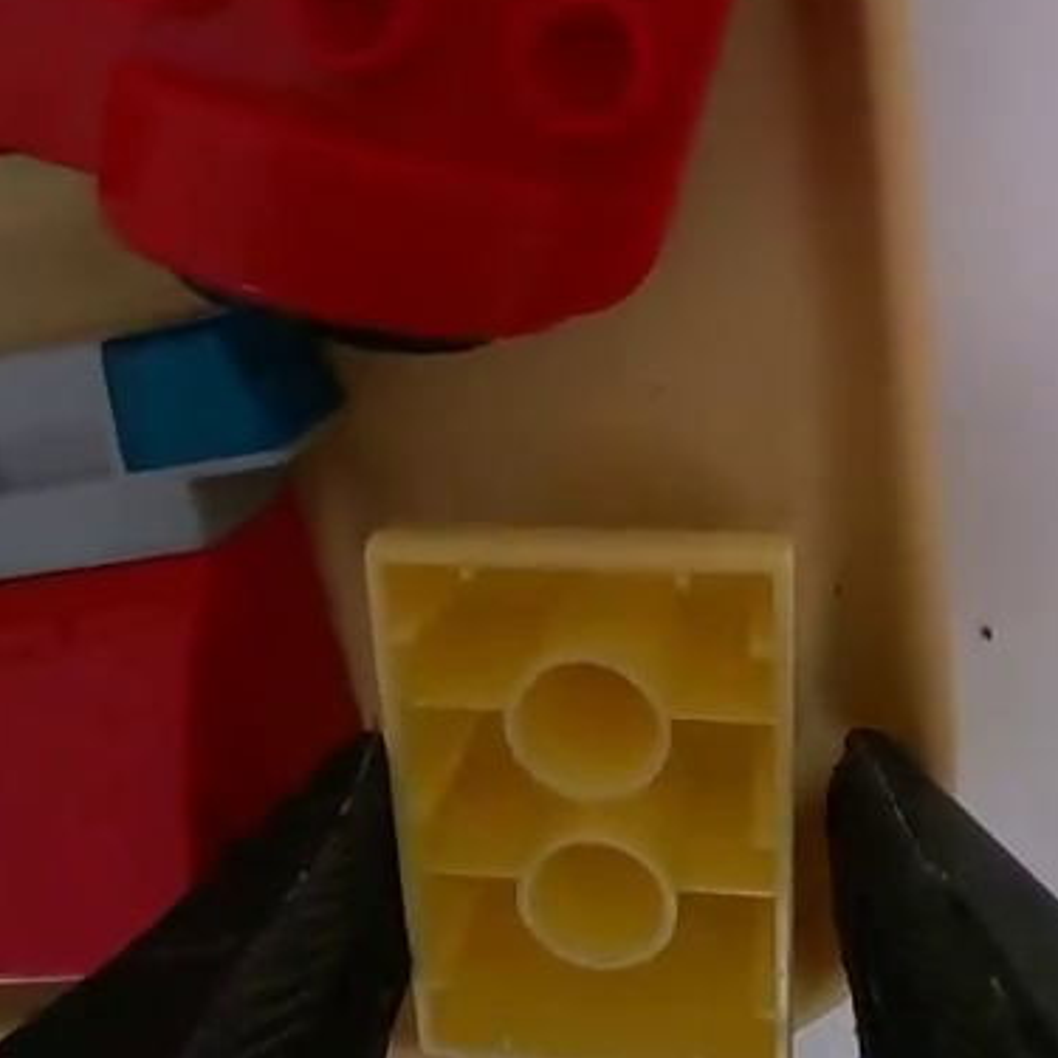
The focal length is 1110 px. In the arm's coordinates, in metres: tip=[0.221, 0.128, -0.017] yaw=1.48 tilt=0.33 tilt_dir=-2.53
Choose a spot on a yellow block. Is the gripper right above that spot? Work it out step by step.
Yellow block: pixel (729, 768)
Where the gripper would land: (611, 796)
Error right in the picture ≈ 0.011 m
Error up in the picture ≈ 0.006 m
Picture right, in the arm's axes = (cos(yaw), sin(yaw)) = (cos(1.48), sin(1.48)) = (0.091, 0.996)
Picture up, in the arm's axes = (-sin(yaw), cos(yaw)) = (-0.996, 0.091)
Move = error right × picture right + error up × picture up = 0.011 × (0.091, 0.996) + 0.006 × (-0.996, 0.091) = (-0.005, 0.012) m
Target = tip + move = (0.221, 0.128) + (-0.005, 0.012) = (0.216, 0.140) m
Length of the move = √((-0.005)² + 0.012²) = 0.013 m
Lined up (within 0.02 m)? 0.013 < 0.02, so yes
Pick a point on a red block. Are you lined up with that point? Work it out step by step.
Red block: pixel (32, 757)
Where the gripper would land: (611, 796)
Error right in the picture ≈ -0.044 m
Error up in the picture ≈ 0.007 m
Picture right, in the arm's axes = (cos(yaw), sin(yaw)) = (cos(1.48), sin(1.48)) = (0.091, 0.996)
Picture up, in the arm's axes = (-sin(yaw), cos(yaw)) = (-0.996, 0.091)
Move = error right × picture right + error up × picture up = -0.044 × (0.091, 0.996) + 0.007 × (-0.996, 0.091) = (-0.011, -0.043) m
Target = tip + move = (0.221, 0.128) + (-0.011, -0.043) = (0.210, 0.085) m
Length of the move = √((-0.011)² + (-0.043)²) = 0.044 m
Lined up (within 0.02 m)? 0.044 ≥ 0.02, so no
